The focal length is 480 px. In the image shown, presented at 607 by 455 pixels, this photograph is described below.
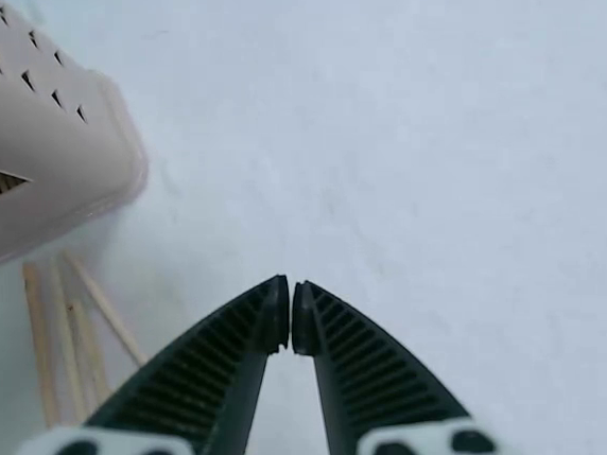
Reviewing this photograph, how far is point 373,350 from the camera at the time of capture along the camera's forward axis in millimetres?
103

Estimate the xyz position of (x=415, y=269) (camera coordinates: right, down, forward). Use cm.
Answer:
(5.1, 2.0, 21.8)

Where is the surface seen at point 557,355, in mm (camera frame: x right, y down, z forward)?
(111, 56, 206)

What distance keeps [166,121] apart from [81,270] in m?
0.08

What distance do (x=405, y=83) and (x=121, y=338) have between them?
7.17 inches

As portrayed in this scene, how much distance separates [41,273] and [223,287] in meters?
0.09

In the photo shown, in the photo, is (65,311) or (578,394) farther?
(65,311)

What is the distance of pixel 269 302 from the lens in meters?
0.12

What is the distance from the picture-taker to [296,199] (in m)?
0.23

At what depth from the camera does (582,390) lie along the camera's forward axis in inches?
8.01

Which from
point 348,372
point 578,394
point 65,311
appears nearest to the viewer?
point 348,372

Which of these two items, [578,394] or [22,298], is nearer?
[578,394]

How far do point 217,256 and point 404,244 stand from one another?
89 millimetres

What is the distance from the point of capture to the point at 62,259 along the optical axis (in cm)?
23.8

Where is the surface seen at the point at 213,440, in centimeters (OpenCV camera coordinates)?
(-1.5, 3.5, 8.0)

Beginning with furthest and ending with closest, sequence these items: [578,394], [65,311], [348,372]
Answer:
[65,311]
[578,394]
[348,372]

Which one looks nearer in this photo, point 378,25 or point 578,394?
point 578,394

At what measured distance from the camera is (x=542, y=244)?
8.38 inches

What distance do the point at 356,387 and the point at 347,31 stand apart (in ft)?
0.63

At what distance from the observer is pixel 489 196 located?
0.22 metres

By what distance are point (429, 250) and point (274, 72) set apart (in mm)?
115

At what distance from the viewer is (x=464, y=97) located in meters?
0.23

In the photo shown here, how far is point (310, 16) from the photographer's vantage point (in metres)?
0.24
